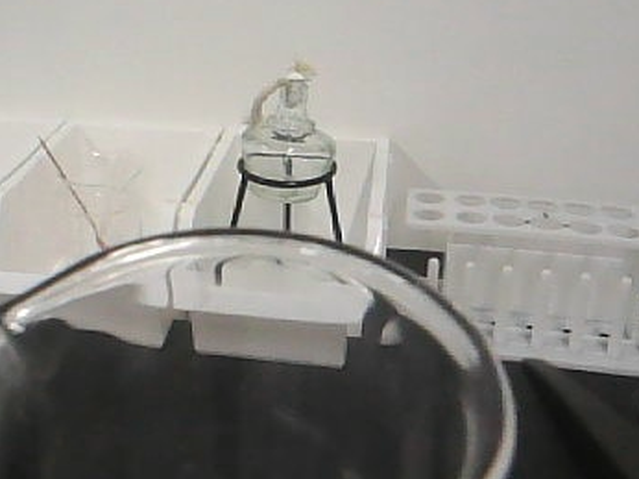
Input: Is distance camera to the spot at (152, 248) smaller than 30 cm?
A. Yes
B. No
Output: A
Input: dist the spot at (152, 248) to the spot at (100, 465)?
A. 3 cm
B. 7 cm
Output: A
Input: The spot at (154, 372) from the spot at (168, 296), distance? I need it in centimeters. Roughly is fine.
Output: 1 cm
Input: Estimate the distance that separates the spot at (222, 252) and the spot at (163, 226).
A. 149 cm
B. 72 cm
C. 35 cm
Output: B
Input: Which is the far one, the spot at (163, 226) or the spot at (222, 252)?
A. the spot at (222, 252)
B. the spot at (163, 226)
Output: B
Input: How far back from the lens is the spot at (100, 465)?
A. 5 cm
B. 11 cm
Output: B
